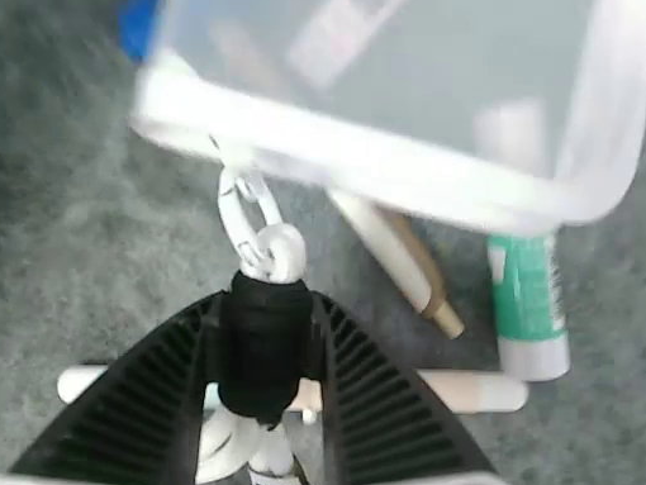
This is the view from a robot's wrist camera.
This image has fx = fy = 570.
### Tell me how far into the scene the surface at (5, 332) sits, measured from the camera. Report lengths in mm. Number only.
179

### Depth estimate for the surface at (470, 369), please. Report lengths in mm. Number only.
194

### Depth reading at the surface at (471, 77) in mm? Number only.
178

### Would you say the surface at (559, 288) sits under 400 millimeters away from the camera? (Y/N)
Y

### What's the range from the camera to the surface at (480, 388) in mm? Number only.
183

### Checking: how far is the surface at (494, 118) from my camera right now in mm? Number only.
179

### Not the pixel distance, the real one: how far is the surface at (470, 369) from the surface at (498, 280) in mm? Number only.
34

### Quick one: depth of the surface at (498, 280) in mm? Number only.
179

